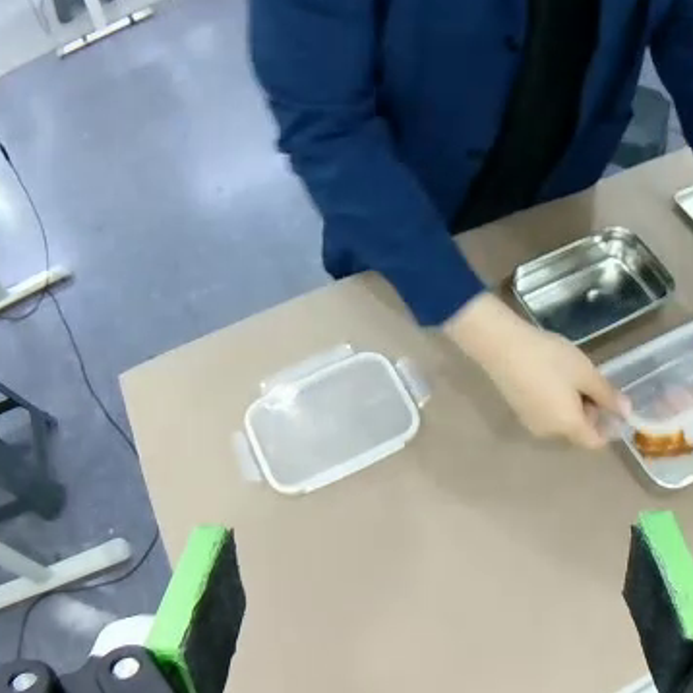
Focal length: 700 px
1. Width across the lid @ (x=339, y=411), please. Report lengths in inches. Roughly is fine.
~8 in
2. Quick one: depth of the lid @ (x=339, y=411), in inches? Roughly is fine.
~32 in
